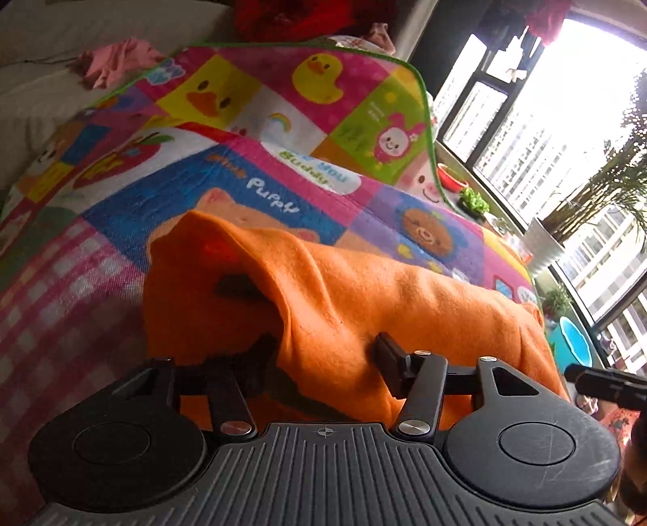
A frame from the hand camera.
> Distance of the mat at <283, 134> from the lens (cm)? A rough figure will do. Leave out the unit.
58
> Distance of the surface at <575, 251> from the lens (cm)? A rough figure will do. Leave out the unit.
167
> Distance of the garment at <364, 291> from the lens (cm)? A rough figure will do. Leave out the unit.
14
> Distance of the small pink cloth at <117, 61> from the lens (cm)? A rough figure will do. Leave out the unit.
57
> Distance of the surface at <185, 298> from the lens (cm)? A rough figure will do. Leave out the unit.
13
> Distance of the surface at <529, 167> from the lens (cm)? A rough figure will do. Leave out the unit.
211
